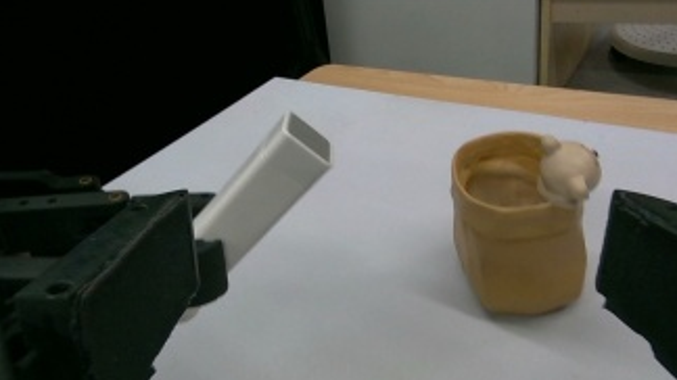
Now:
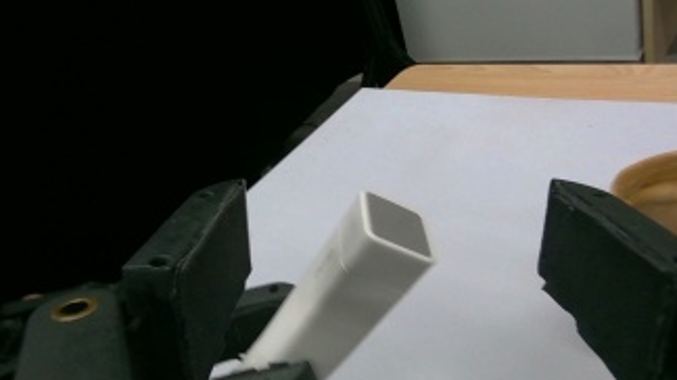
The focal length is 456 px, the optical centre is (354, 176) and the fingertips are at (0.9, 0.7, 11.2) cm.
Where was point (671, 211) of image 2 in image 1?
[504, 184]
